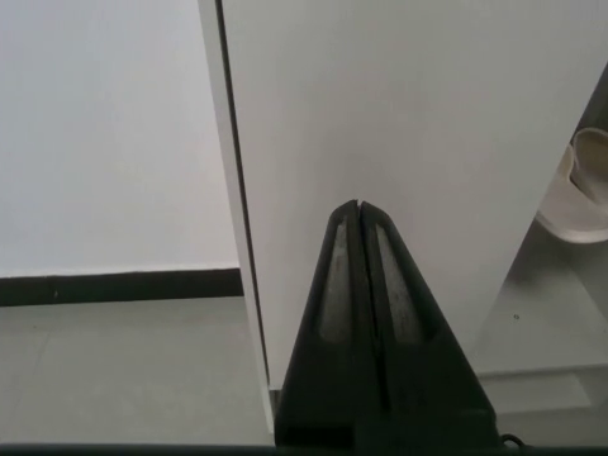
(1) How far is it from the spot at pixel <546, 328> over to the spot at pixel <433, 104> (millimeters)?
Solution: Straight line: 510 millimeters.
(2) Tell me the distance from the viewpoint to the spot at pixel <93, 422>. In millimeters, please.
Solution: 687 millimeters from the camera.
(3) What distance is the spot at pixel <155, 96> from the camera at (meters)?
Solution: 0.60 meters, roughly.
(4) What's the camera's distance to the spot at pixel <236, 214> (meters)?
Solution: That's 0.33 meters.
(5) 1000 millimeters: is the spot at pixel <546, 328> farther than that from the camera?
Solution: No
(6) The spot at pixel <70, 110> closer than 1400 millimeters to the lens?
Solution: Yes
